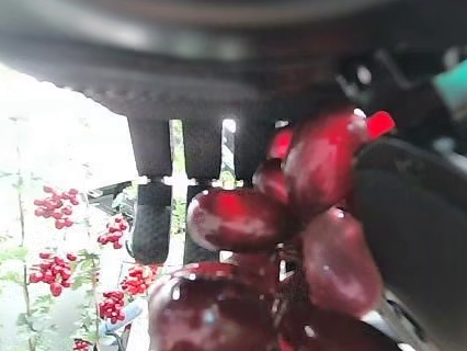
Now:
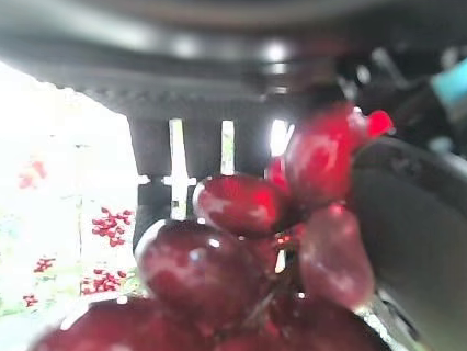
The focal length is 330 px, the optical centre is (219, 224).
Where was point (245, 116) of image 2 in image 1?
on the gripper
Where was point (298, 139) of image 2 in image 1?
moved
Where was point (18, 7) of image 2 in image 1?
on the gripper
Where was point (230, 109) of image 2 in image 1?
on the gripper
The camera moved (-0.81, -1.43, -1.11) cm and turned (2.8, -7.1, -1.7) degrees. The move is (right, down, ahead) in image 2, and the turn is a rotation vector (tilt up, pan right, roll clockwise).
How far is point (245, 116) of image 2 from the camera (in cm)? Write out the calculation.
Same point in image 1: it moves with the camera, so can't triangulate
Estimated depth: about 8.3 cm
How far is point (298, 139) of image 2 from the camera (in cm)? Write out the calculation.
Same point in image 1: it moved, so can't triangulate
Estimated depth: about 8.4 cm
